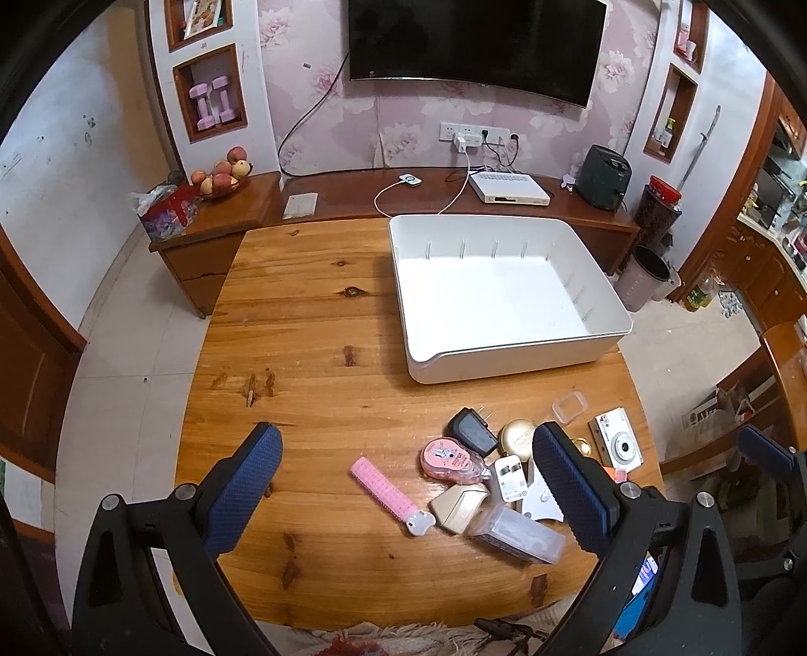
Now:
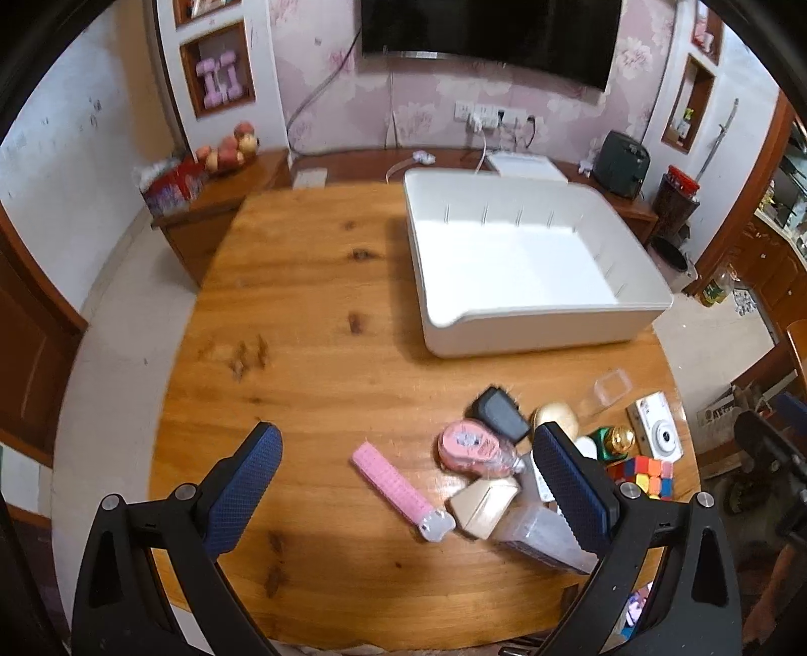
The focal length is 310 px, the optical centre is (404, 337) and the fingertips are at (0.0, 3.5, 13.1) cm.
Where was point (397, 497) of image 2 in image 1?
[388, 500]
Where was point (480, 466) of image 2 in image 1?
[455, 474]
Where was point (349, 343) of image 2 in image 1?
[344, 373]
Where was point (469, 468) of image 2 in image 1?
[446, 476]
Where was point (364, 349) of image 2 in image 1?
[358, 379]
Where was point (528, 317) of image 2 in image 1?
[494, 352]
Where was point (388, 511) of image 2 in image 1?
[381, 512]
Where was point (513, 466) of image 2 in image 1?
[481, 474]
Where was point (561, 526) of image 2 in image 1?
[526, 523]
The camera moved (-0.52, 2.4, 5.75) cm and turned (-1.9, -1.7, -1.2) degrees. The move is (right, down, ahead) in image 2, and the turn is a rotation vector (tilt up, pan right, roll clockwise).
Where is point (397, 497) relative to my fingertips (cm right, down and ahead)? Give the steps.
Same point in image 1: (388, 500)
Lens distortion: too large to triangulate
Depth ≈ 22.2 cm
Right of the camera ≈ -0.5 cm
Down from the camera ≈ 12.6 cm
From the fingertips = (right, down, depth) - fingertips = (-0.5, 12.6, 22.2) - (0.0, 3.5, 13.1) = (-0.5, 9.1, 9.1) cm
Between the fingers? no
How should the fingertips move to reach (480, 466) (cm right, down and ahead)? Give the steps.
Same point in image 1: (455, 474)
Lens distortion: too large to triangulate
Depth ≈ 22.7 cm
Right of the camera ≈ 6.1 cm
Down from the camera ≈ 10.2 cm
From the fingertips = (right, down, depth) - fingertips = (6.1, 10.2, 22.7) - (0.0, 3.5, 13.1) = (6.1, 6.7, 9.6) cm
Between the fingers? no
